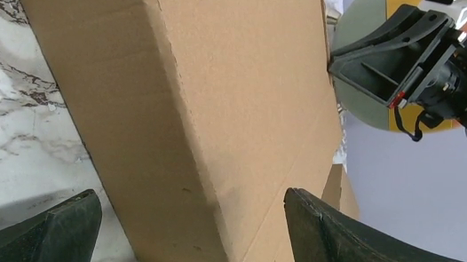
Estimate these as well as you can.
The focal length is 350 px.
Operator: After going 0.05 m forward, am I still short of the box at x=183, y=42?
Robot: No
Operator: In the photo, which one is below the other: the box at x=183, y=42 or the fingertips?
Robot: The fingertips
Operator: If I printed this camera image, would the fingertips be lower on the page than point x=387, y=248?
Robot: No
